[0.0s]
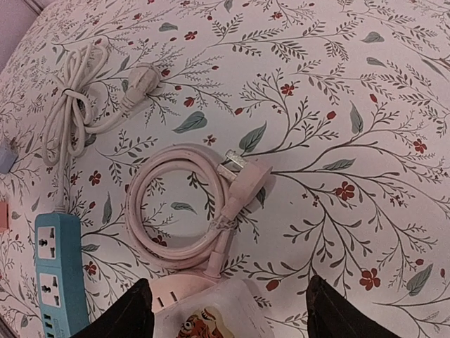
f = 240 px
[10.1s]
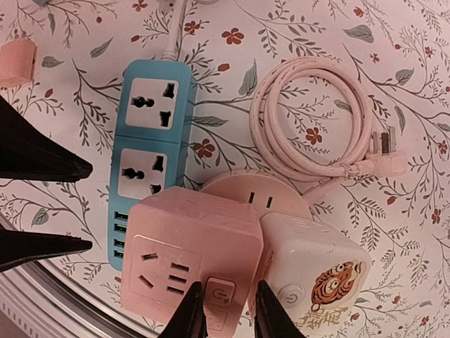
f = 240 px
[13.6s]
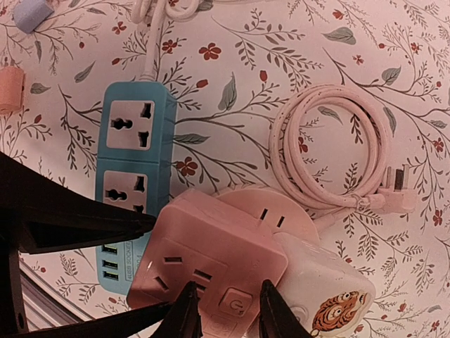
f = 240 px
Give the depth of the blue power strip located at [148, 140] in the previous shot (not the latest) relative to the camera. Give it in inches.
6.1

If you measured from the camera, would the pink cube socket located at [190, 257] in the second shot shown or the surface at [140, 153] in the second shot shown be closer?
pink cube socket located at [190, 257] in the second shot shown

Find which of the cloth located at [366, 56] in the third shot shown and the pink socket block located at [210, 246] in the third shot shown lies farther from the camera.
cloth

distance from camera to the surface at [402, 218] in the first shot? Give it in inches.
6.2

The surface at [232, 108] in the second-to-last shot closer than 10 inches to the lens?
Yes.

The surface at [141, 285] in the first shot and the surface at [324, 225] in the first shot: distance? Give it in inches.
5.6

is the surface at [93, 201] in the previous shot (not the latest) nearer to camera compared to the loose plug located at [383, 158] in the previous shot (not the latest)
No.

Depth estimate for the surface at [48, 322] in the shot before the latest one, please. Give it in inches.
7.9

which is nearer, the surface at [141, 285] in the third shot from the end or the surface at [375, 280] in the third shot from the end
surface at [141, 285] in the third shot from the end

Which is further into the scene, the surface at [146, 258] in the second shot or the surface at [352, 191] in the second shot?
surface at [352, 191] in the second shot

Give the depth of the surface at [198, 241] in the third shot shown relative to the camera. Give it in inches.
3.7

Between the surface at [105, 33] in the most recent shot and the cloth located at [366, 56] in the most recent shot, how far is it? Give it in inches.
9.6

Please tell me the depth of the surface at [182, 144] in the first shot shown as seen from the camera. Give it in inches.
8.6

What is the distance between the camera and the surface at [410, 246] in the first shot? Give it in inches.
5.9

